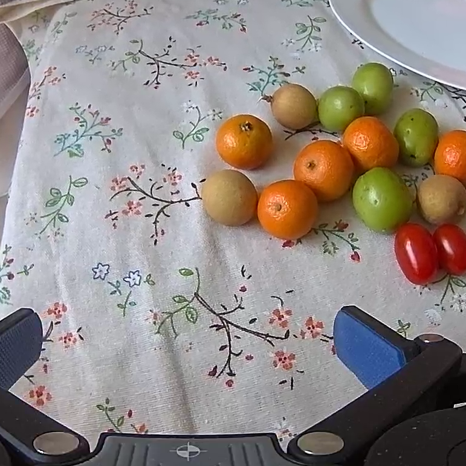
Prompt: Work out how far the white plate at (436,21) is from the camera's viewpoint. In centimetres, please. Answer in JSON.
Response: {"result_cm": 31}

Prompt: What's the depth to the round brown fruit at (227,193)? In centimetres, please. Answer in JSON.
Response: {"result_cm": 22}

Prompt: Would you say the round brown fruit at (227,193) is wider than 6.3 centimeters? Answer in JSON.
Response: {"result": false}

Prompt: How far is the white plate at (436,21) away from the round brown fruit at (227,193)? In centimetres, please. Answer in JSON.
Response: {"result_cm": 25}

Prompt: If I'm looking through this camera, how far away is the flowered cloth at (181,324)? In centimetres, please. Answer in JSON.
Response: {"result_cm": 21}

